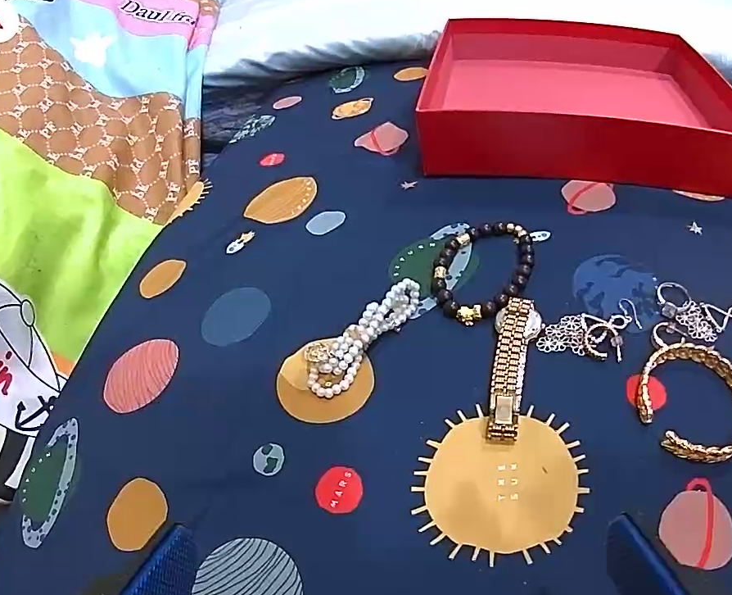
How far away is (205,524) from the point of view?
187mm

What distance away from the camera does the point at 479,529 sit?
0.550 ft

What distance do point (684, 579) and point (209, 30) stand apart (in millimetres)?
710

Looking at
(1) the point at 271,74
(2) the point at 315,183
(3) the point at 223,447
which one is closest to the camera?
(3) the point at 223,447

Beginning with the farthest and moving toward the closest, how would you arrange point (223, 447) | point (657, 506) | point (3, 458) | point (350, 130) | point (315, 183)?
point (350, 130), point (315, 183), point (3, 458), point (223, 447), point (657, 506)

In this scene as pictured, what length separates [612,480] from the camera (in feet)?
0.56

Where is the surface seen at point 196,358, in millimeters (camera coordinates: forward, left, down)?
(254, 90, 30)

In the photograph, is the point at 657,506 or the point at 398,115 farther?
the point at 398,115

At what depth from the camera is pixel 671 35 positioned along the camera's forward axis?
0.39 meters

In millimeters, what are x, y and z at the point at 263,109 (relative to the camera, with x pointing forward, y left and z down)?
(485, 105, -194)

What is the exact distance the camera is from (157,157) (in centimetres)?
43.9

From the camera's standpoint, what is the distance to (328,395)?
0.22 meters

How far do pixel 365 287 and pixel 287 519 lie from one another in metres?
0.13

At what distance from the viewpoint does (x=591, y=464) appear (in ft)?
0.58

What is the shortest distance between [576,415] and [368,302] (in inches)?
4.61

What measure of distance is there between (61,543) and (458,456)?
0.629ft

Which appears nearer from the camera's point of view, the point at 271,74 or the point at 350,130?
the point at 350,130

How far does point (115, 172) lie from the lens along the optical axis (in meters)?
0.41

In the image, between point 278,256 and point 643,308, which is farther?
point 278,256

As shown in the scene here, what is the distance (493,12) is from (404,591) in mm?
560

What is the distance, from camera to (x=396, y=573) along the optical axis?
16.1 centimetres

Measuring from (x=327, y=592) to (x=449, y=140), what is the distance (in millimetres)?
260

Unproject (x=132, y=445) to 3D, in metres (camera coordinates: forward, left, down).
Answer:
(0.221, 0.116, 0.069)
